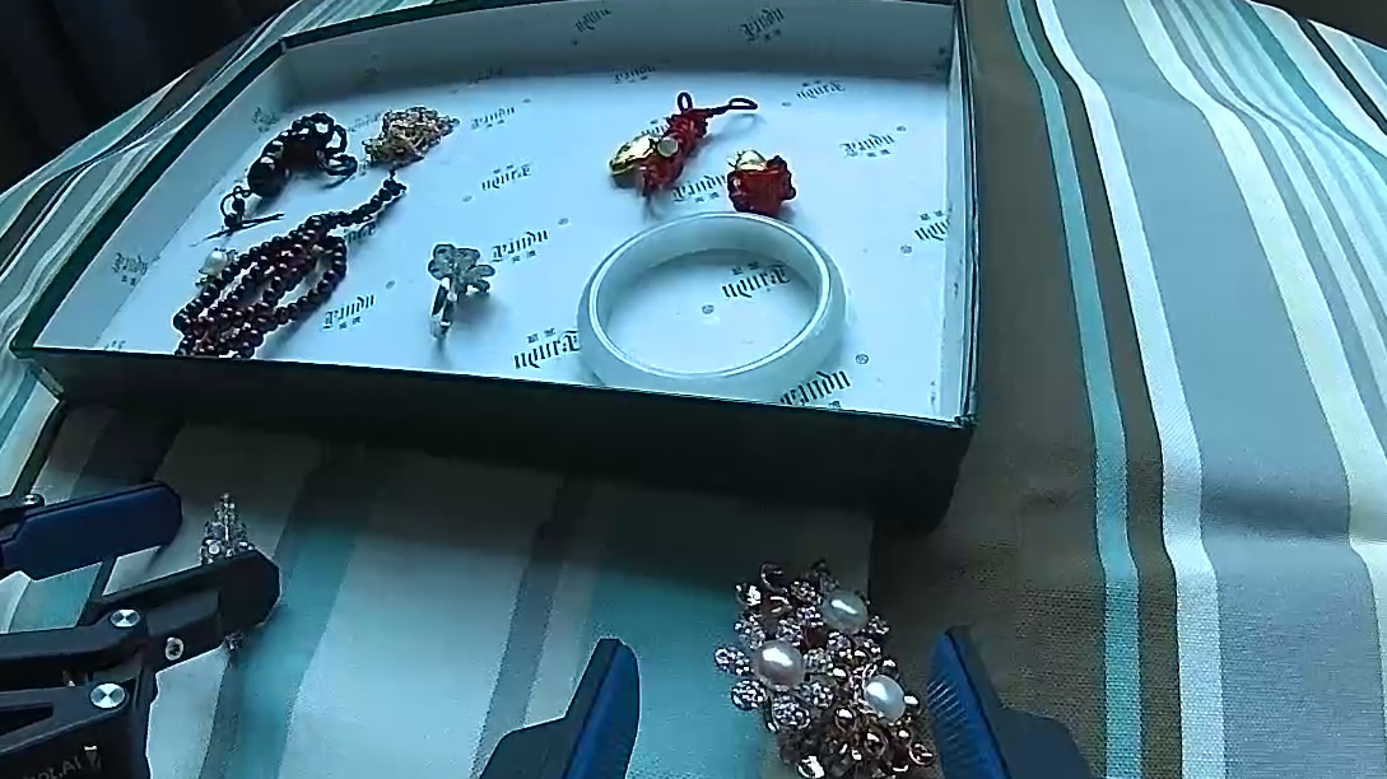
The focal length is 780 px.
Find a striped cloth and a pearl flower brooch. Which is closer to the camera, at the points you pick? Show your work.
Striped cloth: pixel (1346, 374), depth ~ 18.7 cm
Pearl flower brooch: pixel (833, 681), depth ~ 13.6 cm
Compare the depths: 13.6 < 18.7
Closer: pearl flower brooch
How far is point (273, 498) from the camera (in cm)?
18.0
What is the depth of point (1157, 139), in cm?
25.3
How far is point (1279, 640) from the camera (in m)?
0.146
